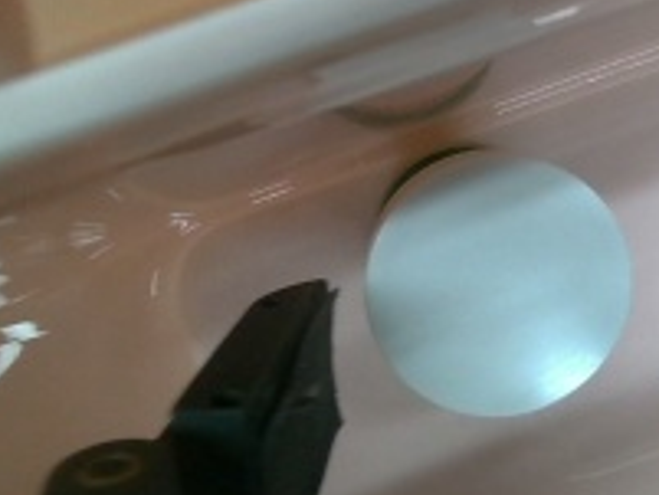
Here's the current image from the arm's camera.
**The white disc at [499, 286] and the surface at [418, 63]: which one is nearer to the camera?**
white disc at [499, 286]

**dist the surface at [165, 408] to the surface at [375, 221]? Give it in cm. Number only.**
6.4

